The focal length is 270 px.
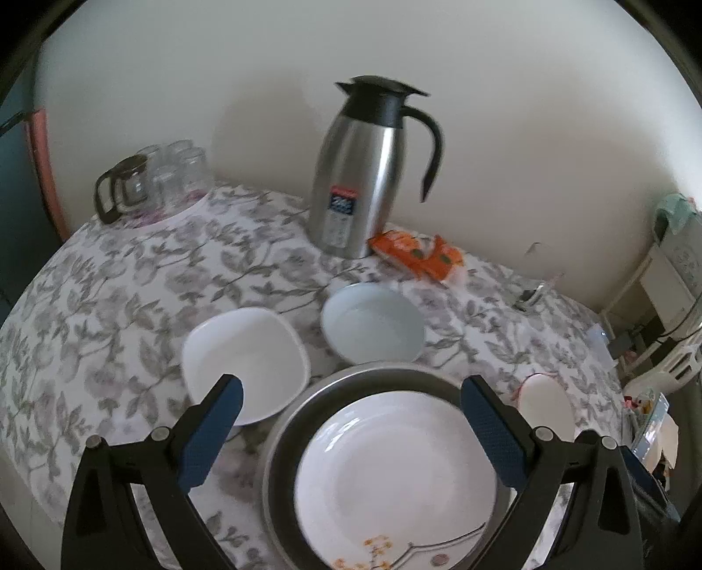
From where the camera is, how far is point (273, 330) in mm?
255

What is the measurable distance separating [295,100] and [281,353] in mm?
451

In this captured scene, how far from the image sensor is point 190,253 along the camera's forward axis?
0.365m

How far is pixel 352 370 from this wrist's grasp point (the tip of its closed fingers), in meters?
0.105

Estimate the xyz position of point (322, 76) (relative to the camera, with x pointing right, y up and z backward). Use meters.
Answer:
(-0.049, 0.404, -0.354)

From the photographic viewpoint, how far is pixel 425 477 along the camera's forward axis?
8.03 inches

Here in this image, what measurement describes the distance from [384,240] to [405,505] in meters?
0.353

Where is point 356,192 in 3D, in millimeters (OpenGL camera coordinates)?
(9, 146, -340)

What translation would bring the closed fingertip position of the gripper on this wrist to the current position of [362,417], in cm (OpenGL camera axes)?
(1.1, -6.2, -8.2)

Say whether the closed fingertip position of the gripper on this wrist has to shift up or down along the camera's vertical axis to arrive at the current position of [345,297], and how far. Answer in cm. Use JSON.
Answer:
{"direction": "up", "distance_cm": 4.0}

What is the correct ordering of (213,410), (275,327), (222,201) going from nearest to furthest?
(213,410), (275,327), (222,201)

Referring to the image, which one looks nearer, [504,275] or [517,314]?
[517,314]

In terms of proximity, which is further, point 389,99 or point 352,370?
point 389,99

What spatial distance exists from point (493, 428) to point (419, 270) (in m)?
0.345

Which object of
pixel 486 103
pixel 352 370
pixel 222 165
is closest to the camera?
pixel 352 370

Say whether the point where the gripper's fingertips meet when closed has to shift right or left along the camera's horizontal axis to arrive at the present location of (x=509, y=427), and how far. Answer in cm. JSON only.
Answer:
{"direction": "right", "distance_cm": 5.2}

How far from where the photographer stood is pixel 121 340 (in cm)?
24.6

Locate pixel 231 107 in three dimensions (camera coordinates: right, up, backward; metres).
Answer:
(-0.244, 0.401, -0.409)

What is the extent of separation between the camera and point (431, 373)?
0.246 meters

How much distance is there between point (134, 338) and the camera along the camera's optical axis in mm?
255

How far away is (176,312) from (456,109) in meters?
0.543

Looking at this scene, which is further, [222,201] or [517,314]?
[222,201]

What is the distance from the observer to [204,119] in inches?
16.85

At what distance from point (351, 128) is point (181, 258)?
1.019 feet

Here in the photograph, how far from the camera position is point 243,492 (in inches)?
7.46

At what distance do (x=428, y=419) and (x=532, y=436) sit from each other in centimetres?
17.7

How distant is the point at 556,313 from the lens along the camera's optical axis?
1.502 feet
